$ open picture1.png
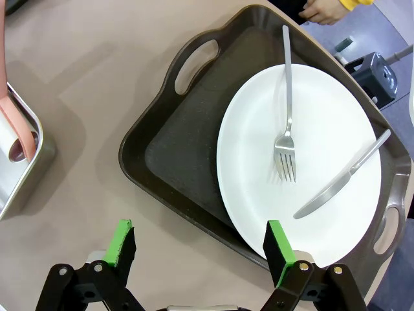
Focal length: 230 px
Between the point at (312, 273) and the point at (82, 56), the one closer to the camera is the point at (312, 273).
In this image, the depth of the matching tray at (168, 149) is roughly 9.6 in.
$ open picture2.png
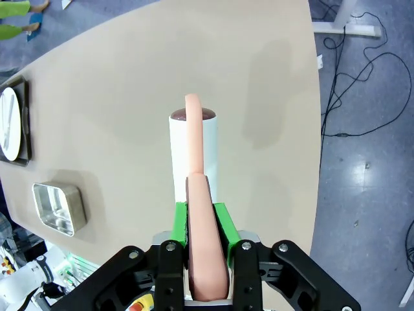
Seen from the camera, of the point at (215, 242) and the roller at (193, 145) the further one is the roller at (193, 145).
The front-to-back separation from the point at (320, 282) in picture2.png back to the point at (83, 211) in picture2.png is 17.4 in.
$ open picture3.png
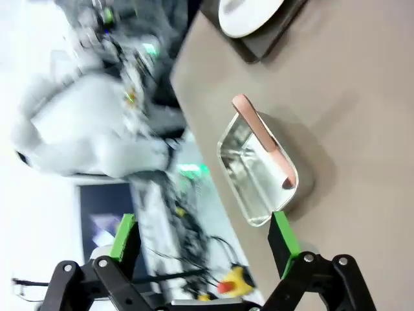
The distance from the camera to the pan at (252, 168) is 17.6 in.
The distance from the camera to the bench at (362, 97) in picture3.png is 10.2 in.
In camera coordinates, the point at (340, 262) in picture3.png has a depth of 3.6 in.
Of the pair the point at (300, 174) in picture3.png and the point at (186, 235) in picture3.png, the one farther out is the point at (186, 235) in picture3.png.
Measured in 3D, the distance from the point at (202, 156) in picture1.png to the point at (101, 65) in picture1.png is 6.3 in.
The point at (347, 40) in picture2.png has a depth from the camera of 36.6 in.
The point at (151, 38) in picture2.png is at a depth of 14.7 in.
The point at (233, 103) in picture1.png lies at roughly 9.5 in from the camera.
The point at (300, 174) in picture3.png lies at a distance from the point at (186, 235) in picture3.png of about 27.7 in.
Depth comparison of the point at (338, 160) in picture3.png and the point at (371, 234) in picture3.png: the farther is the point at (338, 160) in picture3.png.
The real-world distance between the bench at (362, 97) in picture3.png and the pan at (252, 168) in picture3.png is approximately 9.7 in.
